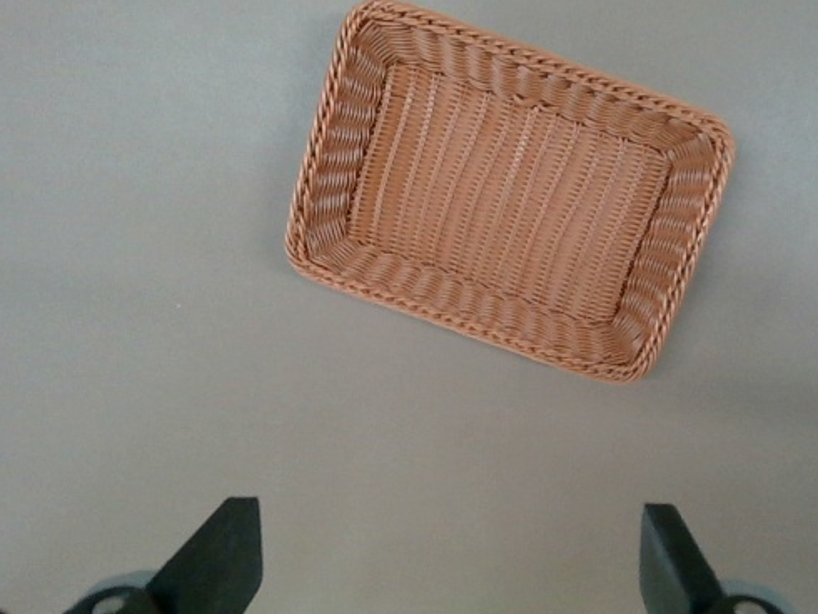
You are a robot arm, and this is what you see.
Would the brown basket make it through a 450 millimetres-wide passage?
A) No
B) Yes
B) Yes
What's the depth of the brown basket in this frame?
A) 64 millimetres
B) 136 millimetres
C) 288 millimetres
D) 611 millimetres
D) 611 millimetres
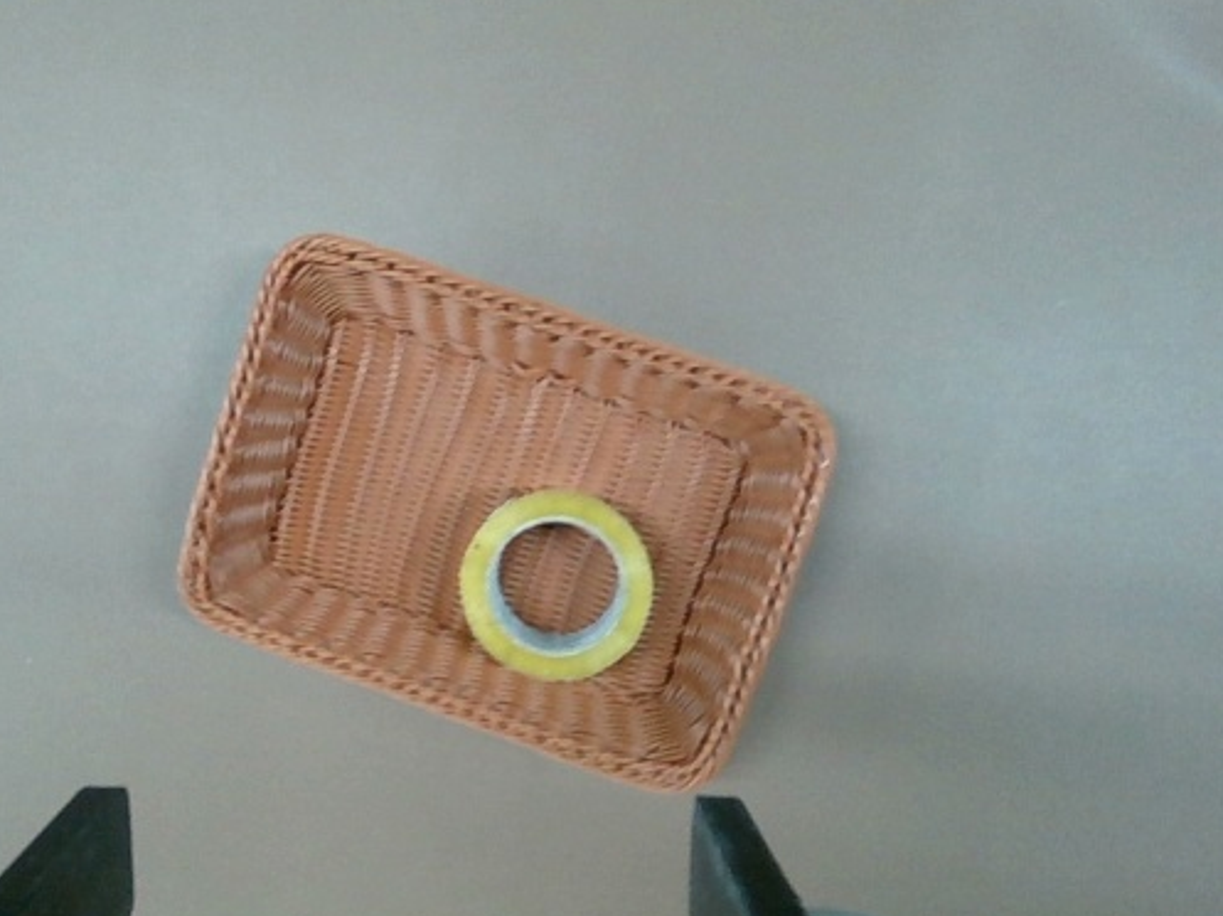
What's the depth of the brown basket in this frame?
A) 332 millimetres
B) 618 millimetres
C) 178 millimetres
B) 618 millimetres
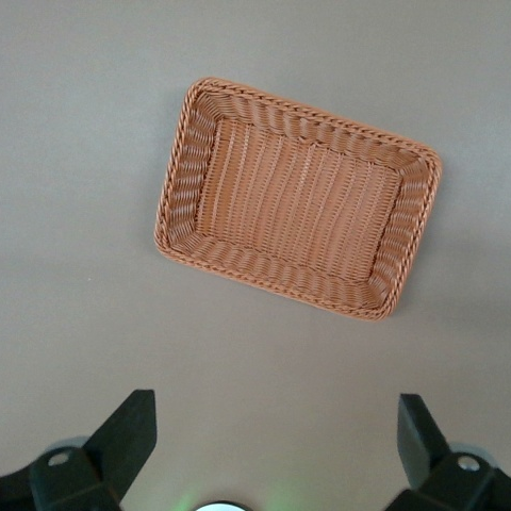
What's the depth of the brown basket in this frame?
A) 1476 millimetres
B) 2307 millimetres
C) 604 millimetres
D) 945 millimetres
C) 604 millimetres
